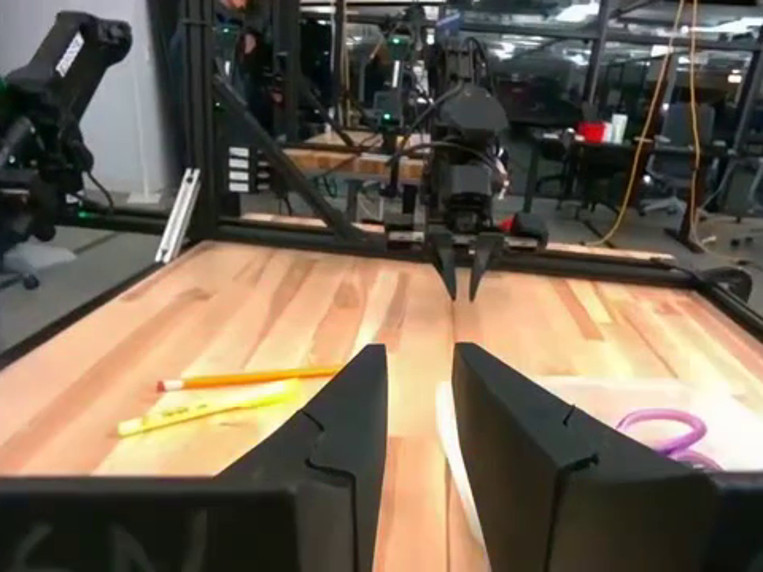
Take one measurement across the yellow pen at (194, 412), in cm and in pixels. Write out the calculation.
Physical size ≈ 13.5 cm
Edges: (117, 431), (298, 387)
Size in pixels = √((298 - 117)² + (431 - 387)²) = 186 px
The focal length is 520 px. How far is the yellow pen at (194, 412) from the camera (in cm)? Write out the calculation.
Depth = focal length · physical size / size in pixels = 520 · 13.5 / 186 = 37.7 cm
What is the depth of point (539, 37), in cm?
381.2
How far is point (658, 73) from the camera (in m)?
3.808
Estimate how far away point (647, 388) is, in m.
0.464
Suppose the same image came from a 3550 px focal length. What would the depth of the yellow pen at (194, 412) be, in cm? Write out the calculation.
Depth = focal length · physical size / size in pixels = 3550 · 13.5 / 186 = 257.7 cm
